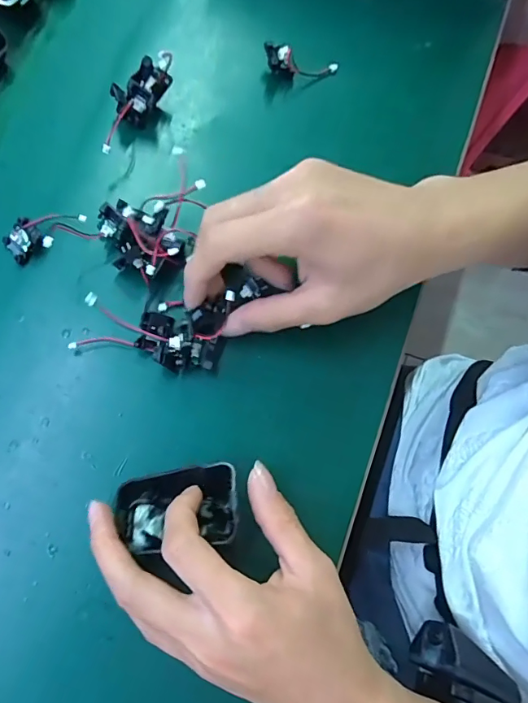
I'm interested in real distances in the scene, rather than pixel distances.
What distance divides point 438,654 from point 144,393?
0.234m

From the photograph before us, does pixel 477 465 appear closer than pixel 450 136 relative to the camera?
Yes

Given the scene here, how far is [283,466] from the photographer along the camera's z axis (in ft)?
0.893

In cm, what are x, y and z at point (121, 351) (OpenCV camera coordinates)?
(-9.2, 0.2, 27.3)

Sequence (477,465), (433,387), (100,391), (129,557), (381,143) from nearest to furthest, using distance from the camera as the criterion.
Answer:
(129,557), (100,391), (477,465), (381,143), (433,387)

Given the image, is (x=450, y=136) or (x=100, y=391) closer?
(x=100, y=391)

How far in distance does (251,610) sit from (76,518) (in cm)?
11.9

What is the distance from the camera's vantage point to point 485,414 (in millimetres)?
356

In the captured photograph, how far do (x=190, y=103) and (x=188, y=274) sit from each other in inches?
6.33

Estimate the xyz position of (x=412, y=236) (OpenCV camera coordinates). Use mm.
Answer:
(68, -52, 250)

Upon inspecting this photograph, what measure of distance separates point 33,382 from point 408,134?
318 mm

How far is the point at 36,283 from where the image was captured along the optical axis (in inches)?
10.86

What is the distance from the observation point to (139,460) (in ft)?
0.845

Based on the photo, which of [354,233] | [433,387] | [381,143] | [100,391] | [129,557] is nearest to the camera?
[129,557]

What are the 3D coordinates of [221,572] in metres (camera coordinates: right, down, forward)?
(-0.020, 0.101, 0.190)

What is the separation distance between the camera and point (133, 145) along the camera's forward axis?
32.8cm

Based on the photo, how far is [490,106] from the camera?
973 millimetres

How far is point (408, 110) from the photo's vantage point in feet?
1.245

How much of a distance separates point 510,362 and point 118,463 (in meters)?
0.317

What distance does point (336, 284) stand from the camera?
251 millimetres

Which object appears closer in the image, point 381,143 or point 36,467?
point 36,467

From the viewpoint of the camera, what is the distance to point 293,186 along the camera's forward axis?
0.772 ft

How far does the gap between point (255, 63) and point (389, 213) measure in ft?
0.665
